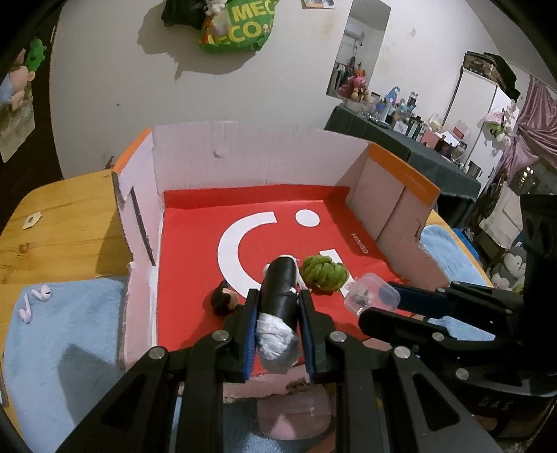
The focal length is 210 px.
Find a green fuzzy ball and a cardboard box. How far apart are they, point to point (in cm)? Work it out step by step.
Green fuzzy ball: pixel (323, 274), depth ≈ 18.6 cm
Cardboard box: pixel (264, 153), depth ≈ 23.5 cm
Difference in the image plane ≈ 14.3 cm
Depth difference = 23.5 - 18.6 = 4.9 cm
Distance = √(difference in the image plane² + depth difference²) = √(14.3² + 4.9²) = 15.1 cm
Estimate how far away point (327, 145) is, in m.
0.246
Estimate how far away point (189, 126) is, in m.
0.183
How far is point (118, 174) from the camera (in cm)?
9.5
